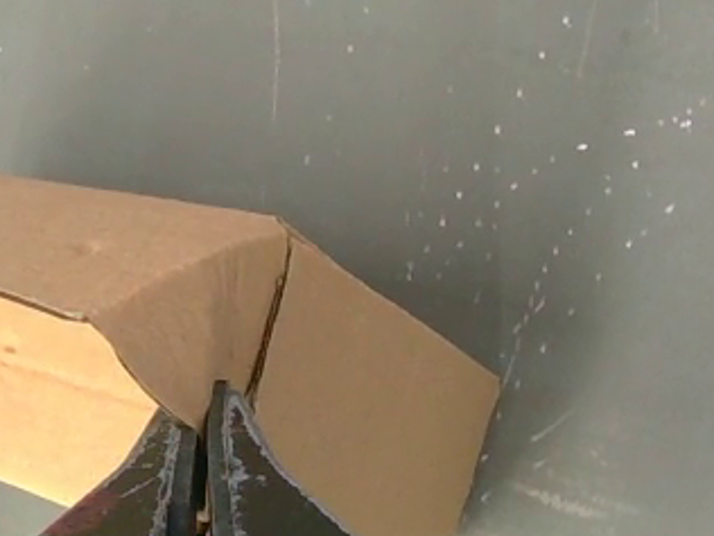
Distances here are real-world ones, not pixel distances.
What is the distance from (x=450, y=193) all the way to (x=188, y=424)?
0.752 feet

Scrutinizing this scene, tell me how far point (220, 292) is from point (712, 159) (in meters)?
0.220

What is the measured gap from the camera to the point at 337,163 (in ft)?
1.186

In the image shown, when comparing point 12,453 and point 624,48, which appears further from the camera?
point 624,48

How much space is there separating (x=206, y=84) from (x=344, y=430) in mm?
232

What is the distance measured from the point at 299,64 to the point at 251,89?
2.4cm

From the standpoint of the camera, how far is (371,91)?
36.0 centimetres

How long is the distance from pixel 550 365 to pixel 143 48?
0.758 feet

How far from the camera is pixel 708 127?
31.1cm

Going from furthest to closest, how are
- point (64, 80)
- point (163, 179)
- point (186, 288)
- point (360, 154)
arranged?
1. point (64, 80)
2. point (163, 179)
3. point (360, 154)
4. point (186, 288)

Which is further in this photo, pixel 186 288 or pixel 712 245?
pixel 712 245

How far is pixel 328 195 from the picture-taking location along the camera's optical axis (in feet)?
1.185

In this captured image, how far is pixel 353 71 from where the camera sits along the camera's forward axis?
36.3 cm

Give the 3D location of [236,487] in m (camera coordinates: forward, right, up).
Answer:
(0.099, -0.014, -0.025)

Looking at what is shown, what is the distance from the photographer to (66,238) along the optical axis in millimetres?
150

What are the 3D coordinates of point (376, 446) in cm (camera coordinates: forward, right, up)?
(22.3, 0.4, -4.5)

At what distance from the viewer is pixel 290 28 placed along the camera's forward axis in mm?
377

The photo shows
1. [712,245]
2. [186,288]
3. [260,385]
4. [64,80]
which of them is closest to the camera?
[186,288]

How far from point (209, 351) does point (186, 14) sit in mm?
294

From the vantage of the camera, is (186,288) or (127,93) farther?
(127,93)

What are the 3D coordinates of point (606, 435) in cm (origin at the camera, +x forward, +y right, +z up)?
(31.2, 8.3, -5.7)

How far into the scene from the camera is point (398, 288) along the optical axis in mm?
345

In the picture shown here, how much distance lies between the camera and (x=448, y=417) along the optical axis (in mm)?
276
